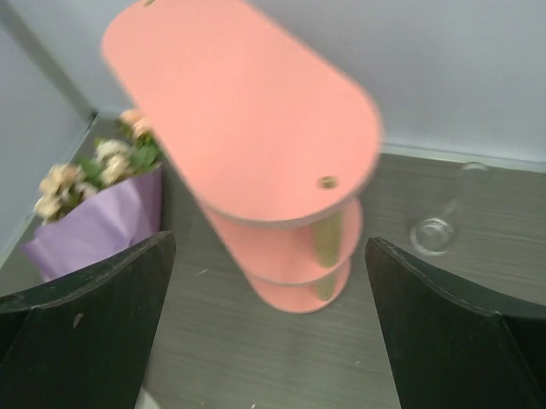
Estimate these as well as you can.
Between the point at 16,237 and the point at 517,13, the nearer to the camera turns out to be the point at 517,13.
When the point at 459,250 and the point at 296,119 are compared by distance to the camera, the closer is the point at 296,119.
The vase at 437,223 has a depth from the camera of 60 centimetres.
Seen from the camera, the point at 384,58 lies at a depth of 54 centimetres.
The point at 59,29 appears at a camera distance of 68 centimetres.
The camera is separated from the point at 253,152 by 29 centimetres.
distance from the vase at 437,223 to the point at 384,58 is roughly 30 centimetres
